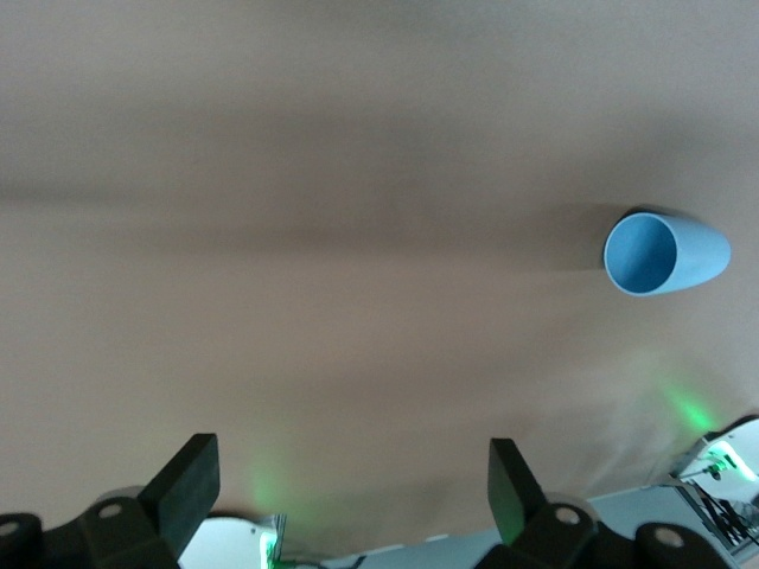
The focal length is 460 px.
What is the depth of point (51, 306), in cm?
34.0
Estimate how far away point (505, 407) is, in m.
0.613
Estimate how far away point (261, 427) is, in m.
0.496
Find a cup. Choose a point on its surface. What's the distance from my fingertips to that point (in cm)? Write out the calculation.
Where the fingertips would meet: at (354, 463), depth: about 16.4 cm
Cup: at (657, 254), depth: about 45.6 cm
Forward = object depth - fingertip depth = 45.6 - 16.4 = 29.2 cm
Right of the fingertips: about 28.4 cm
Down from the fingertips: about -9.8 cm
Straight-line distance = sqrt(forward^2 + right^2 + down^2) = sqrt(29.2^2 + 28.4^2 + (-9.8)^2) = 41.9 cm
